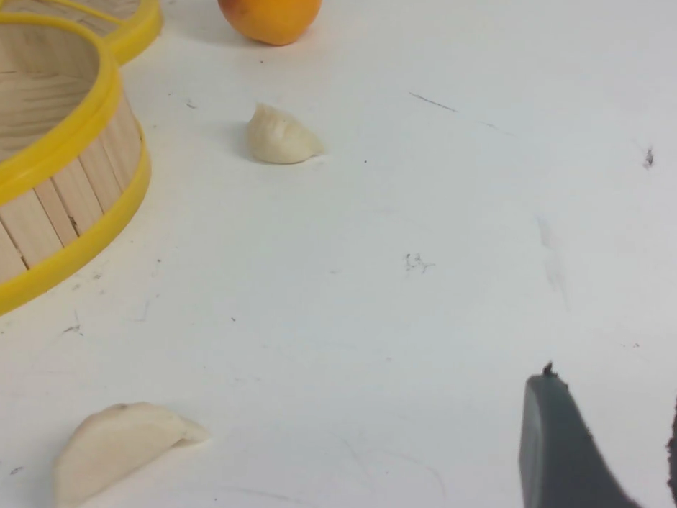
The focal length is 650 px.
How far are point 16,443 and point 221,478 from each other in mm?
86

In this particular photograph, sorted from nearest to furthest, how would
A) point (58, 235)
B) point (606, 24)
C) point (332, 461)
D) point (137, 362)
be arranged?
point (332, 461) < point (137, 362) < point (58, 235) < point (606, 24)

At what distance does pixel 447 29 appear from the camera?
499 mm

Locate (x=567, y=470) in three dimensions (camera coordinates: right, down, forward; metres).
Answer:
(0.029, 0.028, 0.083)

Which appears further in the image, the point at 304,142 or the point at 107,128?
the point at 304,142

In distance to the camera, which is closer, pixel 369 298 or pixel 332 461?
pixel 332 461

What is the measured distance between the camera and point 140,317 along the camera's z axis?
1.004ft

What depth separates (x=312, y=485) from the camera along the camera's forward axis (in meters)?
0.23

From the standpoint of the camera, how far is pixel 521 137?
1.259 ft

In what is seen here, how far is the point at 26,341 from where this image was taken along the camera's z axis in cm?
30.2

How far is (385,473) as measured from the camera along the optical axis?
236 mm

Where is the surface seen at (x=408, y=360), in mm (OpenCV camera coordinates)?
(29, 45, 272)

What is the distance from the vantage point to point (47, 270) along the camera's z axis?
0.32 meters

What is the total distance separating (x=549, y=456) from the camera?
0.09m

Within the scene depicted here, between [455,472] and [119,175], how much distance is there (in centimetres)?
23.0

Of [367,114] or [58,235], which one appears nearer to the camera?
[58,235]

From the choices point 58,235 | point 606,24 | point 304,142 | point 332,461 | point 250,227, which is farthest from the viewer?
point 606,24

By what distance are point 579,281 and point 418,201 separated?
9.6 centimetres

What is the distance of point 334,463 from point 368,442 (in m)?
0.01

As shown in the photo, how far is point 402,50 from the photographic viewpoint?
47.9 cm

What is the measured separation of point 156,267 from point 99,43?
0.14 meters

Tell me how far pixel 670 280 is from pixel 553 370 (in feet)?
0.25

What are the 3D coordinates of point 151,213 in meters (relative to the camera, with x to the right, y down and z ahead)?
(-0.103, -0.022, 0.364)
